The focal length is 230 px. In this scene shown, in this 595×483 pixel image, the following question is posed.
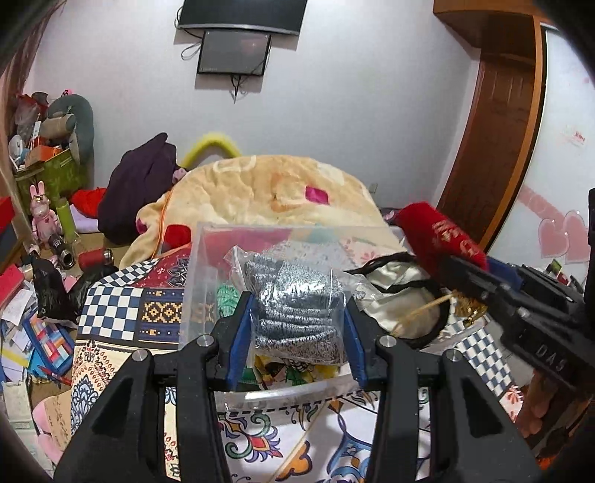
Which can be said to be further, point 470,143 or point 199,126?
point 470,143

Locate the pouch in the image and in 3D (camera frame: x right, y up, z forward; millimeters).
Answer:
(439, 237), at (90, 1, 126)

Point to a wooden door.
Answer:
(497, 141)

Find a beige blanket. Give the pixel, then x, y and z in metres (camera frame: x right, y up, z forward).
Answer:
(268, 193), at (-0.092, 0.142, 0.693)

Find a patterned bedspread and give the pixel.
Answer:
[123,315]

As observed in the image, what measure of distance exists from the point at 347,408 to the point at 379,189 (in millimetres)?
1931

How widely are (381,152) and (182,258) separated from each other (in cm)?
173.0

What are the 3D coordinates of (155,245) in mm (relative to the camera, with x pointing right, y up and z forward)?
(-336, -13, 465)

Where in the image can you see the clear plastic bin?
(200,282)

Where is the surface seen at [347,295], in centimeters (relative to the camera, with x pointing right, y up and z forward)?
(2.7, -3.0, 12.0)

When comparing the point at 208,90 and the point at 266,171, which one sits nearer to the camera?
the point at 266,171

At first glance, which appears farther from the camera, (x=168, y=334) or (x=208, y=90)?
(x=208, y=90)

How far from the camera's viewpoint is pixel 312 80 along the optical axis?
3.945ft

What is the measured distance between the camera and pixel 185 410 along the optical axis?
4.3 centimetres

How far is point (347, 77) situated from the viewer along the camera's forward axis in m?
1.230

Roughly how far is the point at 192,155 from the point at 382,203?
5.297 ft

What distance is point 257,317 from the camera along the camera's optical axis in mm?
109

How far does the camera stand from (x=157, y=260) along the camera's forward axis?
0.359m

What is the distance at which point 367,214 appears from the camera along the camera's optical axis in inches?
30.17

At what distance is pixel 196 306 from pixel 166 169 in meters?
0.706

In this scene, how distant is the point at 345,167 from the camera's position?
1664mm

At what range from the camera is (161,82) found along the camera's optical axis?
94.6cm
